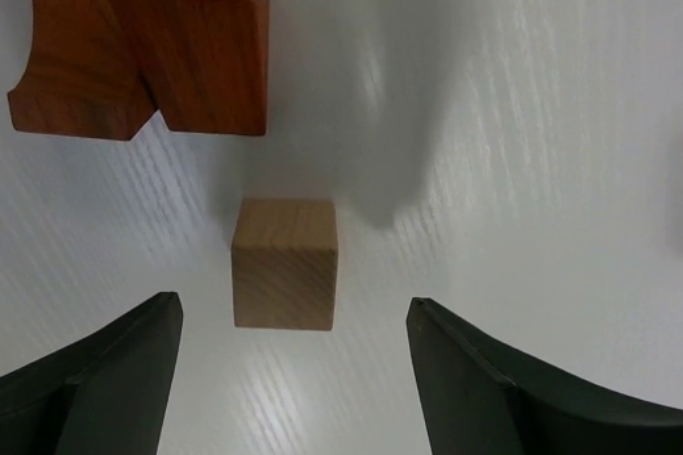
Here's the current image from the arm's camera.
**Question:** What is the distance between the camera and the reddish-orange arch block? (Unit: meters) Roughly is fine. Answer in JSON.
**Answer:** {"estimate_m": 0.13}

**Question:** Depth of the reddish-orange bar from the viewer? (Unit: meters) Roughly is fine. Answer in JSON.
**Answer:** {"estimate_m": 0.12}

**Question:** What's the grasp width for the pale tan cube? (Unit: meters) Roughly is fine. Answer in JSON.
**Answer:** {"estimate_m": 0.03}

